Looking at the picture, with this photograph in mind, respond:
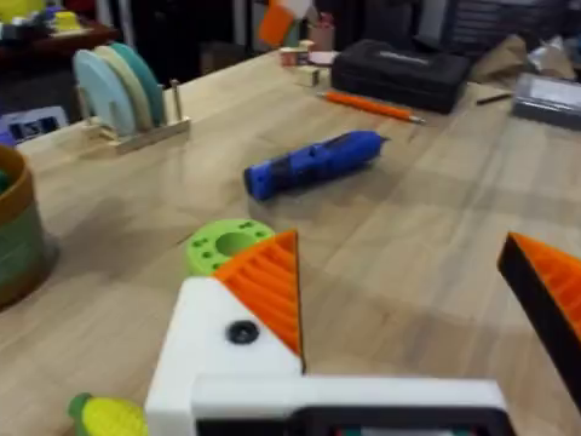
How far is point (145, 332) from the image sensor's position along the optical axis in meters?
0.35

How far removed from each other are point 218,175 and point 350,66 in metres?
0.38

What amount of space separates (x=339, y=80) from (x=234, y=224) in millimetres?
482

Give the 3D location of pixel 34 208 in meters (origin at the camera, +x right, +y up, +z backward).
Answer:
(-0.211, 0.007, -0.369)

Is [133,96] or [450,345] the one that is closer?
[450,345]

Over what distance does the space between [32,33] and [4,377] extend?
1.34 m

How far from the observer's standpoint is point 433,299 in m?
0.40

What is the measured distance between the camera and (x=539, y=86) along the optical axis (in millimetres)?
820

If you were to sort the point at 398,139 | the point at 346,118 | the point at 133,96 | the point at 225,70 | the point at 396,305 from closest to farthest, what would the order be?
1. the point at 396,305
2. the point at 133,96
3. the point at 398,139
4. the point at 346,118
5. the point at 225,70

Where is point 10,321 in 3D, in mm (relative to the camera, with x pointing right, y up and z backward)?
(-225, -83, -357)

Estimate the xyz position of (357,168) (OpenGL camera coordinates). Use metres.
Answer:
(0.090, 0.066, -0.591)

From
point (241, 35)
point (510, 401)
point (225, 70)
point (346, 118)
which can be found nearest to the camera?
point (510, 401)

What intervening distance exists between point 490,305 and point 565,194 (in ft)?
0.87

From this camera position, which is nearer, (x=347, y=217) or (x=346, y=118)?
(x=347, y=217)

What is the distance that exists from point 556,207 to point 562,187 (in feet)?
0.20

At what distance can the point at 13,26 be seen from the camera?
1296mm

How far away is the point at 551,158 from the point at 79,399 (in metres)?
0.67

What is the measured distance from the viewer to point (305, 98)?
2.602 feet

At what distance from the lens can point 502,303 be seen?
1.312ft

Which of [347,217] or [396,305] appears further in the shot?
[347,217]

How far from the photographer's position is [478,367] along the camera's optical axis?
0.34 m

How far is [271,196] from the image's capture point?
52.4 centimetres

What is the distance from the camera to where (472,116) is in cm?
76.2
